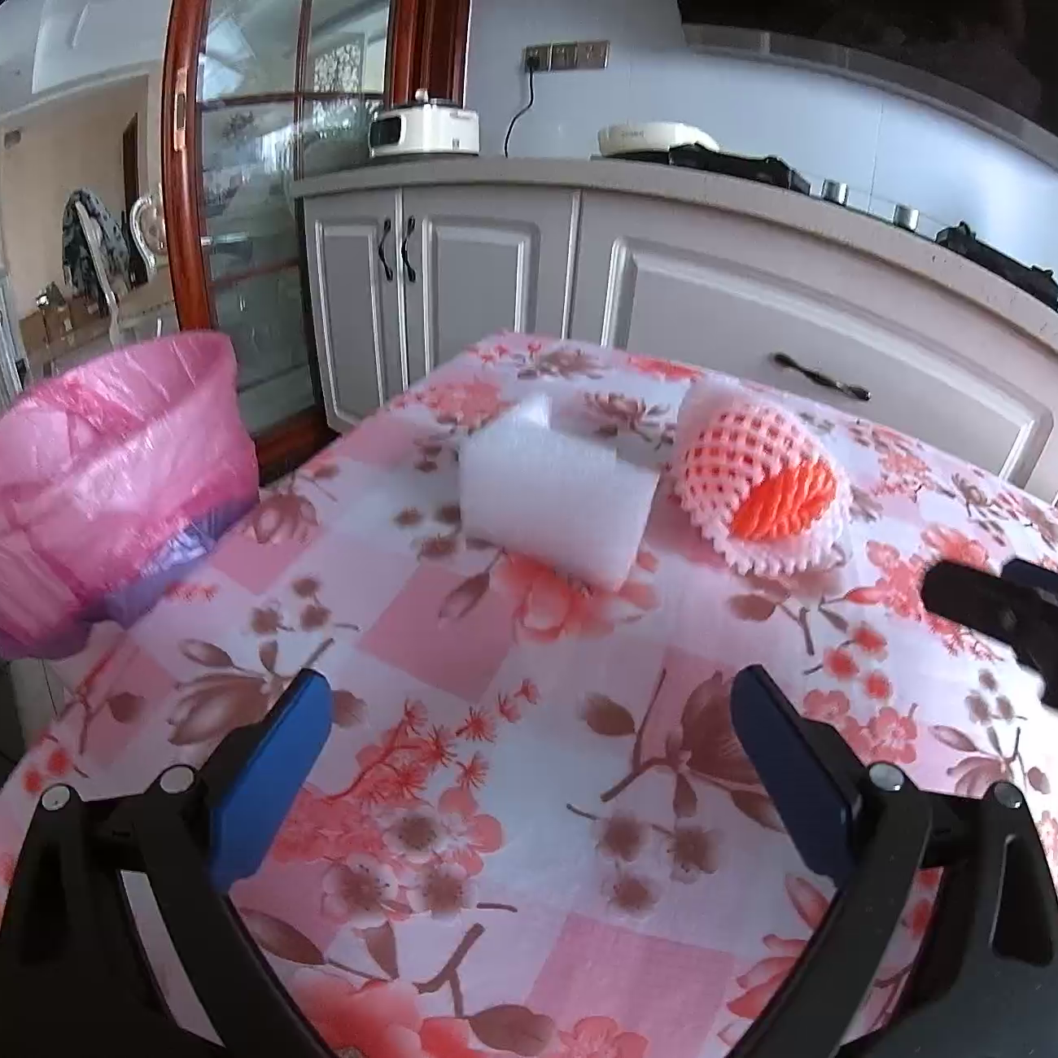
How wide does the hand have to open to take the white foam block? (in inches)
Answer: 2.3 in
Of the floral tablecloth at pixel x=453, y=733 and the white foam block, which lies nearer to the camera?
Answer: the floral tablecloth
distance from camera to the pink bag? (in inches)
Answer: 6.2 in
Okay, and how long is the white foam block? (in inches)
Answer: 3.4 in
